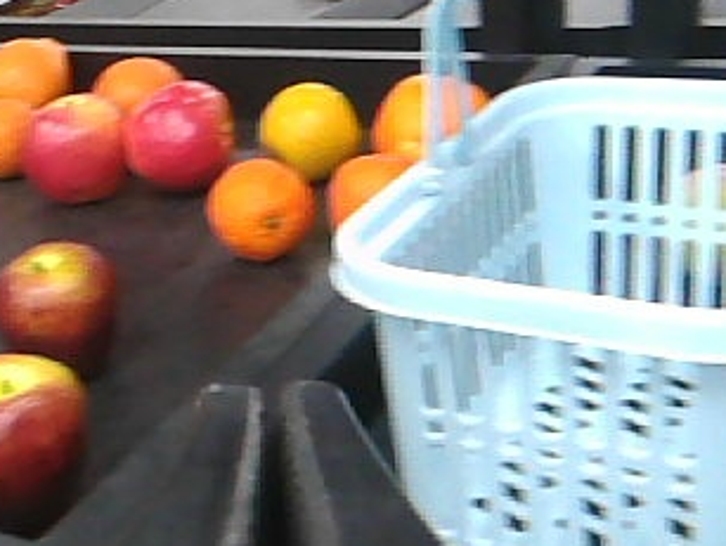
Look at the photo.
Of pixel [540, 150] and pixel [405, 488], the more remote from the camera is pixel [540, 150].
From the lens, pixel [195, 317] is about 78.7 centimetres away.
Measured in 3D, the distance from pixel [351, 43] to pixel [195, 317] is 52.0 centimetres.
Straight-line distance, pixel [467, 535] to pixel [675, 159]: 25.7 centimetres.
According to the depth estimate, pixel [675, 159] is 66.3 centimetres from the camera.
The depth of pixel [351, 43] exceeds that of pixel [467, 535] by 69.2 centimetres.
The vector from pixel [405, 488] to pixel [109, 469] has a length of 17.5 centimetres.
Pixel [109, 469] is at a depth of 63.0 centimetres.
